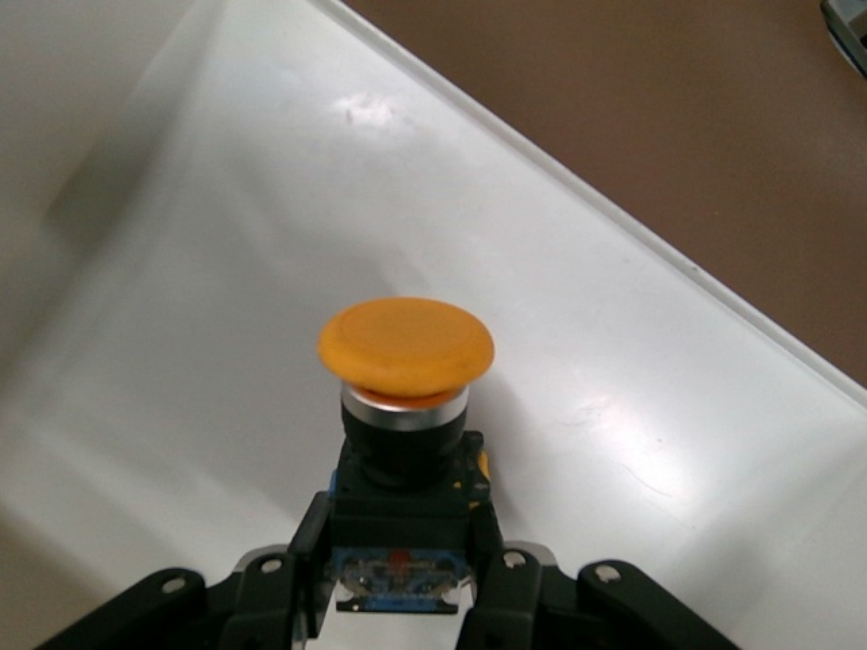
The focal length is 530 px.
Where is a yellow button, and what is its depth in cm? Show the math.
Pixel: (389, 345)
Edge pixels: (319, 348), (493, 348)
Size in pixels = 493 - 319 = 174 px
True size: about 3.7 cm
Depth = focal length * true size / size in pixels = 530 * 3.7 / 174 = 11.3 cm
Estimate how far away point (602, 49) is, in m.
0.362
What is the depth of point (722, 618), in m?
0.149
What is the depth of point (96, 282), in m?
0.168
